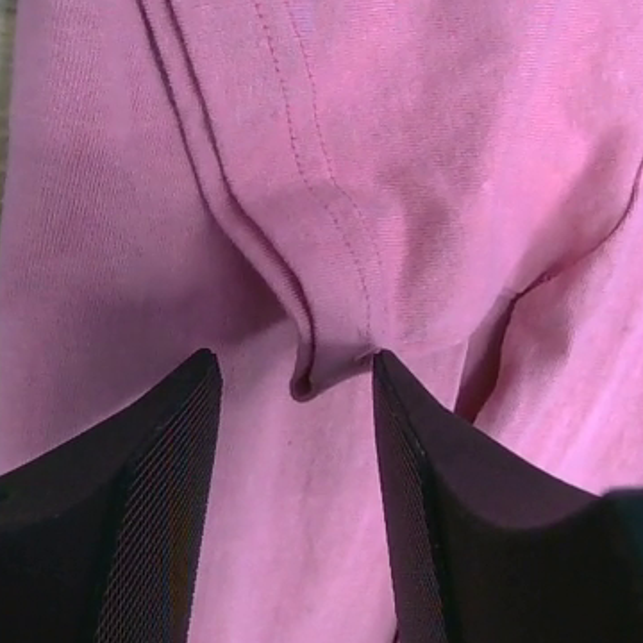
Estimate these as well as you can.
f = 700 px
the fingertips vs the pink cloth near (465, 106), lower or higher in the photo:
lower
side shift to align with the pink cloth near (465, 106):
right: 4.1 centimetres
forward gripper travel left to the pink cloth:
5.7 centimetres
